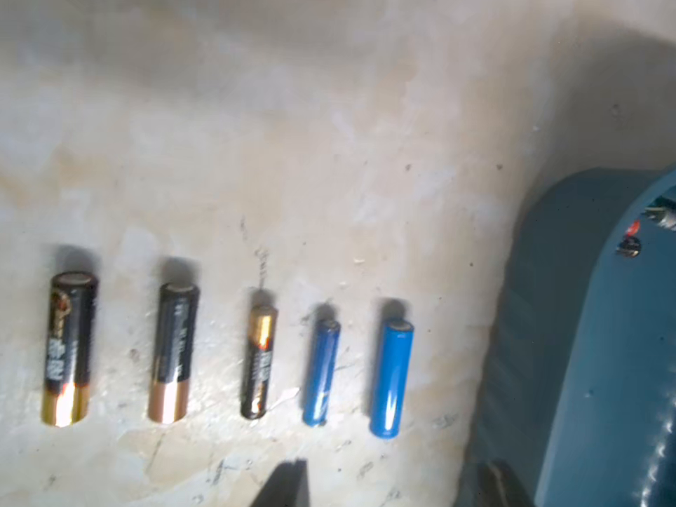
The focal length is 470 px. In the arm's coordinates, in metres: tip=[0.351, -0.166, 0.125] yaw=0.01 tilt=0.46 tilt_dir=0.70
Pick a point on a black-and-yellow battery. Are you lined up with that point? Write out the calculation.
Black-and-yellow battery: pixel (264, 313)
Going straight down, the gripper lands at: (311, 298)
Offset right in the picture ≈ -0.020 m
Offset up in the picture ≈ -0.001 m
Picture right, in the arm's axes = (cos(yaw), sin(yaw)) = (cos(0.01), sin(0.01)) = (1.000, 0.010)
Picture up, in the arm's axes = (-sin(yaw), cos(yaw)) = (-0.010, 1.000)
Move = offset right * picture right + offset up * picture up = -0.020 * (1.000, 0.010) + (-0.001) * (-0.010, 1.000) = (-0.020, -0.001) m
Goal = tip + move = (0.351, -0.166) + (-0.020, -0.001) = (0.331, -0.167) m
Length of the move = sqrt((-0.020)^2 + (-0.001)^2) = 0.02002 m
Lined up (within 0.02 m)? 0.02002 >= 0.02, so no
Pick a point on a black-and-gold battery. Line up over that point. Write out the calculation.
Black-and-gold battery: pixel (72, 308)
Going straight down, the gripper lands at: (311, 298)
Offset right in the picture ≈ -0.081 m
Offset up in the picture ≈ 0.011 m, after correcting for the viewing angle (in raw pixels, the point is below the landing spot)
Picture right, in the arm's axes = (cos(yaw), sin(yaw)) = (cos(0.01), sin(0.01)) = (1.000, 0.010)
Picture up, in the arm's axes = (-sin(yaw), cos(yaw)) = (-0.010, 1.000)
Move = offset right * picture right + offset up * picture up = -0.081 * (1.000, 0.010) + 0.011 * (-0.010, 1.000) = (-0.081, 0.010) m
Goal = tip + move = (0.351, -0.166) + (-0.081, 0.010) = (0.270, -0.156) m
Length of the move = sqrt((-0.081)^2 + 0.010^2) = 0.082 m
Already lined up (within 0.02 m)? 0.082 >= 0.02, so no
